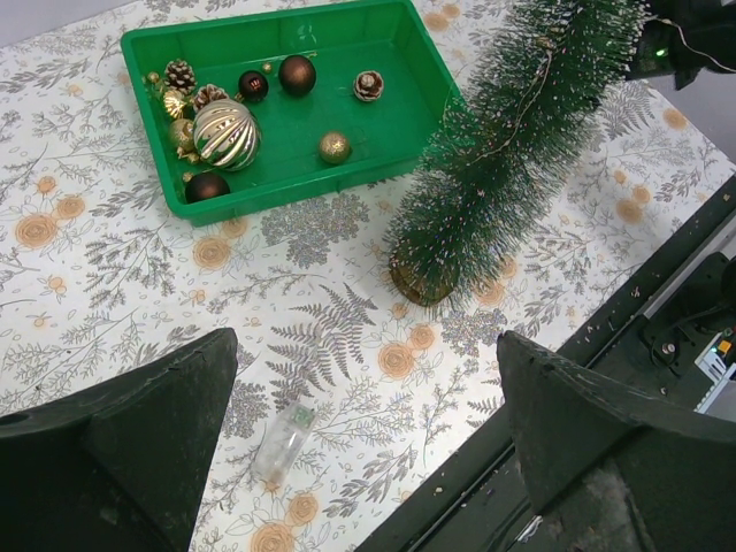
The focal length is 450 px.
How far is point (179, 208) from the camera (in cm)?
44.6
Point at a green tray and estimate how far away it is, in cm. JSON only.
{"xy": [366, 35], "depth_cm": 62.8}
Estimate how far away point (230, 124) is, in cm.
47.6
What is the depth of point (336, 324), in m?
0.498
